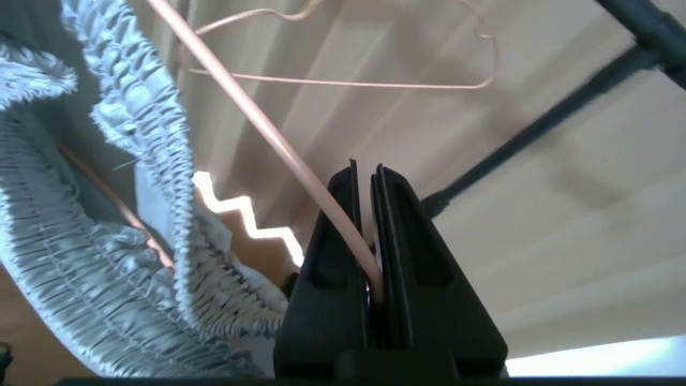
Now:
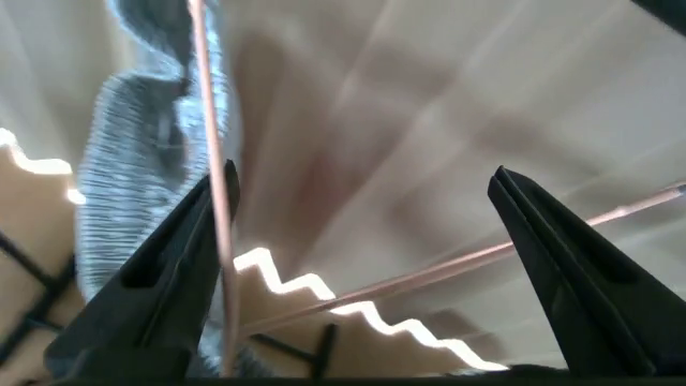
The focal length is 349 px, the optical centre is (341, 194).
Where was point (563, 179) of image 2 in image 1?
[472, 93]
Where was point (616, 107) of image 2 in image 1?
[499, 22]
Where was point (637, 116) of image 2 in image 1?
[513, 31]
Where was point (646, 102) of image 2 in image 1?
[517, 18]
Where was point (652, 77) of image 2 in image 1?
out of view
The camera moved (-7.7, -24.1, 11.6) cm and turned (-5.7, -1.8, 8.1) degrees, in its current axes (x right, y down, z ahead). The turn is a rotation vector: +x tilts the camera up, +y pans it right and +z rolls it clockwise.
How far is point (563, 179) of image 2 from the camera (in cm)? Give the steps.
Match in image 1: (472, 93)
Lens distortion: small
Corrected for the turn = (472, 93) rotated by (5.7, 1.8, -8.1) degrees = (471, 33)
Shift in y = 33 − 179 = -146 px
Pixels from centre = 33 − 194 = -161 px
Depth = (focal length × move down − pixels from centre × move ahead) ÷ shift = (349 × (-24.1) − (-161) × 11.6) ÷ (-146) = (-8410.9 − (-1867.6)) ÷ (-146) = -6543.3 ÷ (-146) = 44.8 cm
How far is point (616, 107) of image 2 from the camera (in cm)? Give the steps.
Match in image 1: (499, 22)
Lens distortion: small
Corrected for the turn = (499, 22) rotated by (5.7, 1.8, -8.1) degrees = (492, -50)
Shift in y = -50 − 107 = -157 px
Pixels from centre = -50 − 194 = -244 px
Depth = (focal length × move down − pixels from centre × move ahead) ÷ shift = (349 × (-24.1) − (-244) × 11.6) ÷ (-157) = (-8410.9 − (-2830.4)) ÷ (-157) = -5580.5 ÷ (-157) = 35.5 cm
